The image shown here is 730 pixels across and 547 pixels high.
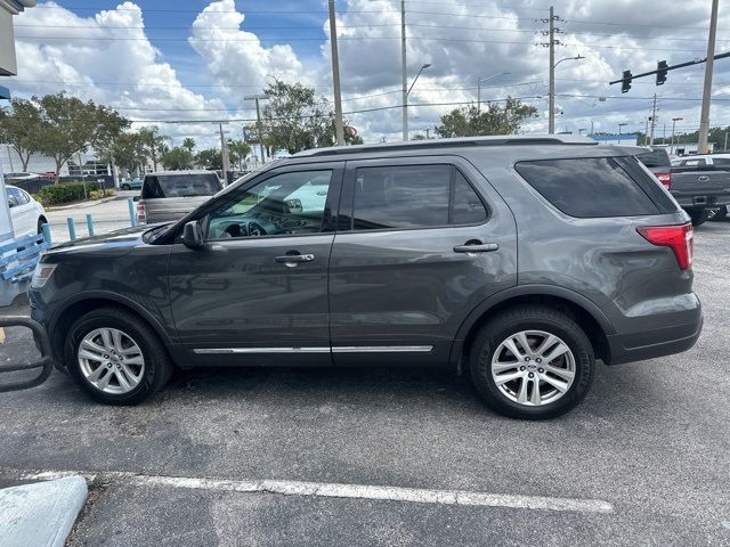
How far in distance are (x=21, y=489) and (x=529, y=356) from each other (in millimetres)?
3161

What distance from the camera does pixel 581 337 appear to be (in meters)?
3.39

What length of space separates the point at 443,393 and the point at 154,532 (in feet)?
7.23

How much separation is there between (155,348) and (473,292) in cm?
234

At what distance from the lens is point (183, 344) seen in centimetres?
378

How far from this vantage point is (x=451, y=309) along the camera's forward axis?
3.44 metres

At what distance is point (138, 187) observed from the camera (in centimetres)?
5547

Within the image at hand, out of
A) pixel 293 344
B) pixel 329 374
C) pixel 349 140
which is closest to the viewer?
pixel 293 344

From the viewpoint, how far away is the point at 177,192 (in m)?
11.3

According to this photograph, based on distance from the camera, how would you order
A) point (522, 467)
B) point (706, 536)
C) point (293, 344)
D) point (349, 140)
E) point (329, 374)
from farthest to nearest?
point (349, 140)
point (329, 374)
point (293, 344)
point (522, 467)
point (706, 536)

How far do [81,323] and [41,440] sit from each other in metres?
0.84

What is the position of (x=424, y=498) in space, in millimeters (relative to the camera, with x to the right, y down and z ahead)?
(322, 1212, 2773)

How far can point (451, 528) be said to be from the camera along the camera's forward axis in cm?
255

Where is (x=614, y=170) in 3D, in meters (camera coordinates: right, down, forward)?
(1.66, -0.69, 3.43)

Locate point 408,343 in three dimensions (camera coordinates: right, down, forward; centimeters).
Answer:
(30, 48, 355)

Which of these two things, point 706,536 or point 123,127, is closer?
point 706,536

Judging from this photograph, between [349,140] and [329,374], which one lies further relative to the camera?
[349,140]

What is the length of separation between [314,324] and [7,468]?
2.10 m

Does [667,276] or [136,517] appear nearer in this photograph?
[136,517]

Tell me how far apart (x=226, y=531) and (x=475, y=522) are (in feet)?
4.09

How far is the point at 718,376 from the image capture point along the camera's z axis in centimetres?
418

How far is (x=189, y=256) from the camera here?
3656 mm

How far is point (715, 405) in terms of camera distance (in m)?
3.70
